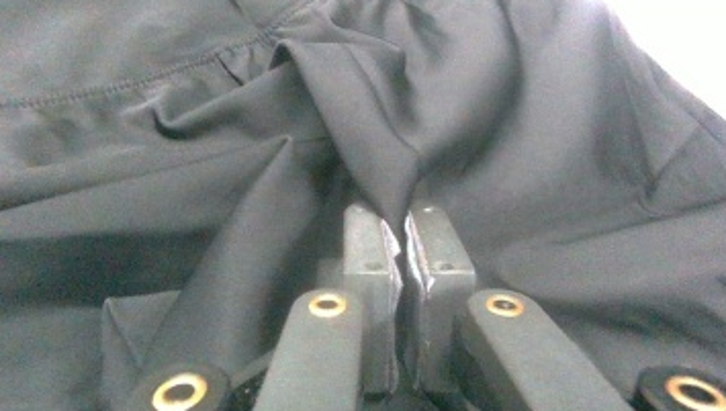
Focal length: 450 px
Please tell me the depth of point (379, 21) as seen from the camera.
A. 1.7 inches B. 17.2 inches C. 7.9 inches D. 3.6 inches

C

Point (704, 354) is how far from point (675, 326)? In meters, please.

0.011 meters.

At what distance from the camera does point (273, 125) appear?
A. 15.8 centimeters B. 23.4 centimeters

A

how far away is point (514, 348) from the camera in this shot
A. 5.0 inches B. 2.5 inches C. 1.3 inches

B

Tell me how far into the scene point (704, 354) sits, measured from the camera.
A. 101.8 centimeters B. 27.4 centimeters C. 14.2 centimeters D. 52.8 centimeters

C

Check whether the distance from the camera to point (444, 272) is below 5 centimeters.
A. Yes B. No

B

